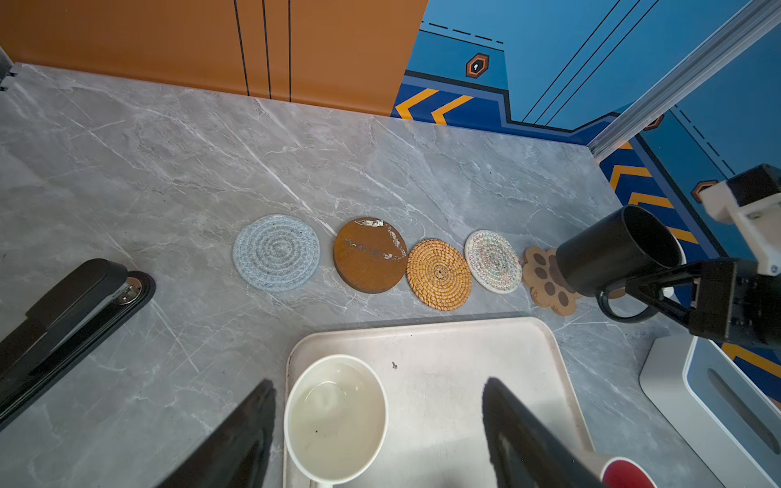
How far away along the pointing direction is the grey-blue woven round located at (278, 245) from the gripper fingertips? 26.6cm forward.
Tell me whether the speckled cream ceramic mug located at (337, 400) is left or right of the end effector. Left.
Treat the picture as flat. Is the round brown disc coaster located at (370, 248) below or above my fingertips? Above.
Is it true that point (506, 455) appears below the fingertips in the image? Yes.
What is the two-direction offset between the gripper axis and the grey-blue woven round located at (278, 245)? 13.4cm left; 8.4cm down.
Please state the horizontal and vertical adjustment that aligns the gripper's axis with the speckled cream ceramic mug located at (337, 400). 4.6cm left; 20.1cm down.
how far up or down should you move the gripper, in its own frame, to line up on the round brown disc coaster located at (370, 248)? 10.0cm down.
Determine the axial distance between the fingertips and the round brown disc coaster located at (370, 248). 28.7cm forward.
